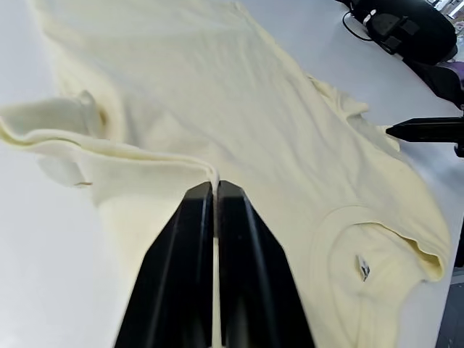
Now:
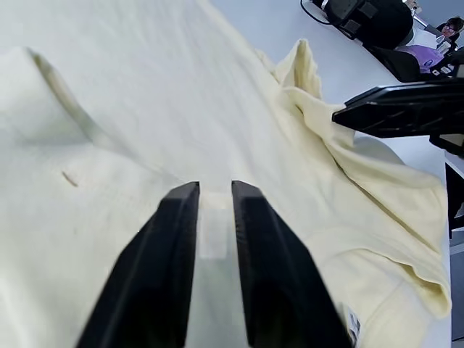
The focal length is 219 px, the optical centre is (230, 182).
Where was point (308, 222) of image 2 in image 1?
[340, 208]
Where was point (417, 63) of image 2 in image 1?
[458, 79]
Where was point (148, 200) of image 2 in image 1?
[237, 177]
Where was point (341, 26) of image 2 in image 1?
[381, 42]
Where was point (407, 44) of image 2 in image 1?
[450, 60]
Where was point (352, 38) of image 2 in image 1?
[392, 53]
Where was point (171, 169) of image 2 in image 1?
[246, 159]
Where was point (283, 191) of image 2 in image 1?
[322, 183]
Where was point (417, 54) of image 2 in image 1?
[458, 71]
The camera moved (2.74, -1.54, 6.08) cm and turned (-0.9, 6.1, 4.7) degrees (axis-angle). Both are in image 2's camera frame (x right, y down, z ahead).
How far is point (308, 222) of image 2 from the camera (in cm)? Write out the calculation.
Same point in image 1: (340, 208)
Lens distortion: small
Corrected for the turn = (340, 208) rotated by (0.9, -6.1, -4.7) degrees = (314, 196)
Shift in y = 196 - 222 = -26 px
Pixels from centre = 196 - 182 = 14 px
Depth = (focal length × move down - pixels from centre × move ahead) / shift = (219 × (-1.54) - 14 × 6.08) / (-26) = (-337.26 - 85.12) / (-26) = -422.38 / (-26) = 16.2 cm
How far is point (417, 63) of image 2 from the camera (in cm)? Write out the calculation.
Same point in image 1: (458, 79)
Lens distortion: too large to triangulate
Depth by eye ≈ 74.0 cm
